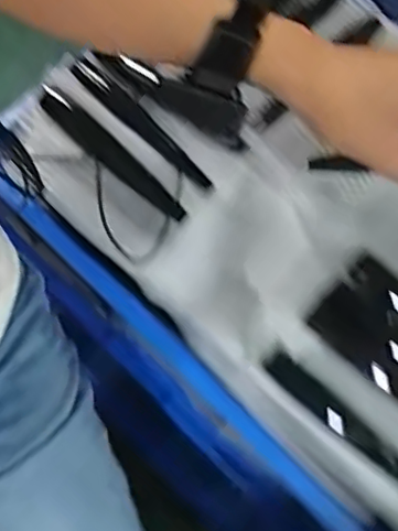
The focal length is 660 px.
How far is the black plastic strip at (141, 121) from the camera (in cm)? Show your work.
Endpoints: (81, 57), (211, 186)
Real size ≈ 16.7 cm
Size in the image = sqrt((211 - 81)^2 + (186 - 57)^2) = 183 px
Depth = focal length * real size / size in the image = 660 * 16.7 / 183 = 60.2 cm
